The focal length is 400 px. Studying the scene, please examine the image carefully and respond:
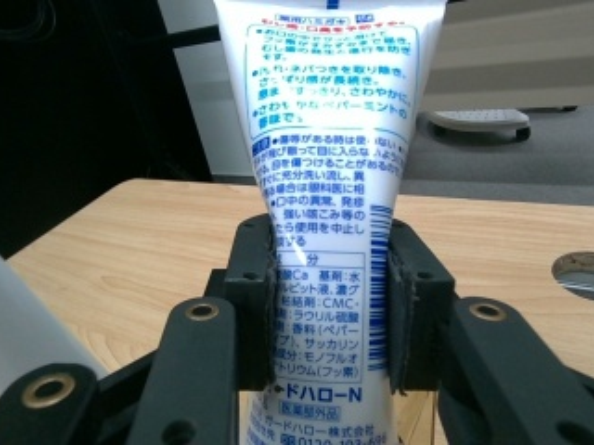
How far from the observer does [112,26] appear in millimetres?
1207

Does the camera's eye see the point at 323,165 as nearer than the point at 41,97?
Yes

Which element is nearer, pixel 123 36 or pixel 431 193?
pixel 123 36

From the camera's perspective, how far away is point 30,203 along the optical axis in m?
1.137

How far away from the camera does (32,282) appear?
399 mm

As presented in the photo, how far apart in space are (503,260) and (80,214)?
1.595 feet

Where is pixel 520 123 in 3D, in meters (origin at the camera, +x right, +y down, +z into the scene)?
(0.838, -0.373, 1.531)

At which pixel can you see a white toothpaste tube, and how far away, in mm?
[323,186], 85 mm

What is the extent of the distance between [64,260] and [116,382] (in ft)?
1.386

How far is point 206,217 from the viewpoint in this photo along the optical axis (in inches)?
17.15

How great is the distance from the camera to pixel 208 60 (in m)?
1.359

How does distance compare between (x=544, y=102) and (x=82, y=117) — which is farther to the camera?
(x=82, y=117)

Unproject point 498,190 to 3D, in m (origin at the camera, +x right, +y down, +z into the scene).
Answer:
(0.655, -0.106, 1.330)

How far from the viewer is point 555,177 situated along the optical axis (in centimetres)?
132.6

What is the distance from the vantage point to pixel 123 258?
401 mm

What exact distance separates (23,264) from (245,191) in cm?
25.9

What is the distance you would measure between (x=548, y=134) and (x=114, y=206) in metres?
1.624

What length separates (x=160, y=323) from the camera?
0.311 metres
